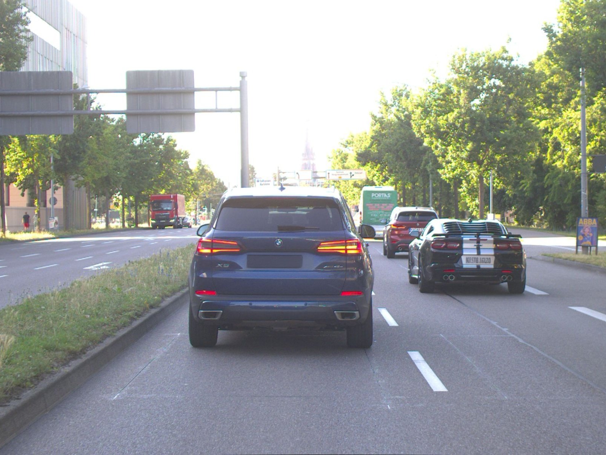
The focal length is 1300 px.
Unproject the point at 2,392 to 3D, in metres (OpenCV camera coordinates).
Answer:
(-2.10, 1.14, 9.10)

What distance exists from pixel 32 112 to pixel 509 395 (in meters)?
53.4

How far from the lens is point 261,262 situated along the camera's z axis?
12.6 meters

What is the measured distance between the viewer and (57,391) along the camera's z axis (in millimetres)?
9711

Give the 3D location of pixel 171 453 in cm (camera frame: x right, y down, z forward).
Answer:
(-83, 142, 823)

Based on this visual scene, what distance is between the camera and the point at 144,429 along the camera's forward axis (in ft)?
29.5

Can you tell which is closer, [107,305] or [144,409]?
[144,409]

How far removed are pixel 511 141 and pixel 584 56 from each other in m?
27.3

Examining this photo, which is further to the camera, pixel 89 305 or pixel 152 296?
pixel 152 296

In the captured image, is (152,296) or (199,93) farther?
(199,93)

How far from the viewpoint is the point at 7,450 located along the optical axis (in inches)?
317

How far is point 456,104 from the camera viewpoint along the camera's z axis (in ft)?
210

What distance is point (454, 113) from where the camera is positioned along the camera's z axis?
63.3 m

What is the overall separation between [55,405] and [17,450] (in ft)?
4.67

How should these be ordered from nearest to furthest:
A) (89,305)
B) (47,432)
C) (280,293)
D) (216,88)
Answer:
1. (47,432)
2. (280,293)
3. (89,305)
4. (216,88)

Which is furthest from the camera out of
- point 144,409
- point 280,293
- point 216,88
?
point 216,88

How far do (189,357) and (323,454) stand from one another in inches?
206

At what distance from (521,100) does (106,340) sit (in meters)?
52.2

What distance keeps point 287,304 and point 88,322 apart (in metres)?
2.70

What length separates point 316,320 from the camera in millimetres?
12618

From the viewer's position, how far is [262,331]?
12.8 meters

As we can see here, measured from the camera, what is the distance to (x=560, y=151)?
252 ft

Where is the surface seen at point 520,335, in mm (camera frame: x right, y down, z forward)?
(2662, 1311, 15850)
